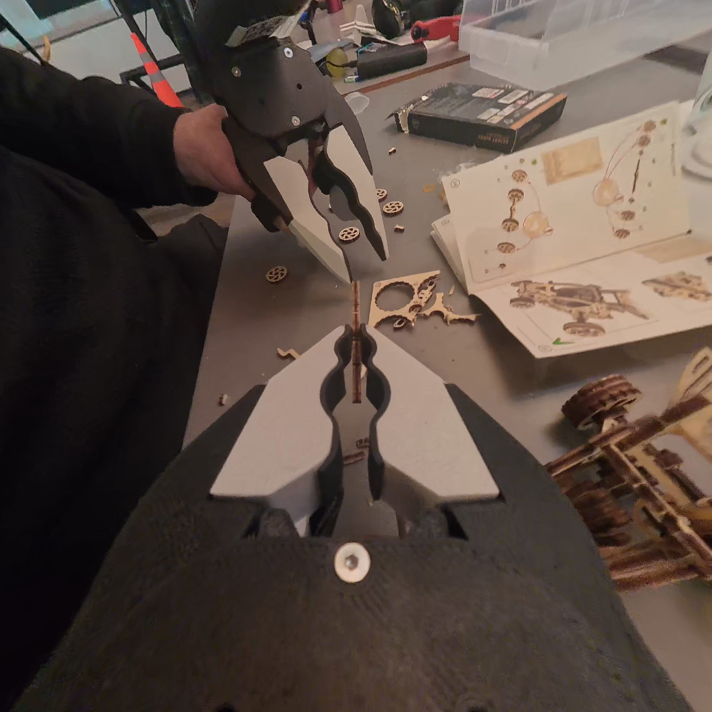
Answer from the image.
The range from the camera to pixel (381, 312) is 23.6 cm.
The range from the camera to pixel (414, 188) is 33.3 cm.
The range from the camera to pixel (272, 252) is 32.0 cm.
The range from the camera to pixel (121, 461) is 17.9 cm.
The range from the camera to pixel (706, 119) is 28.2 cm.
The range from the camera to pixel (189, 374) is 24.3 cm.
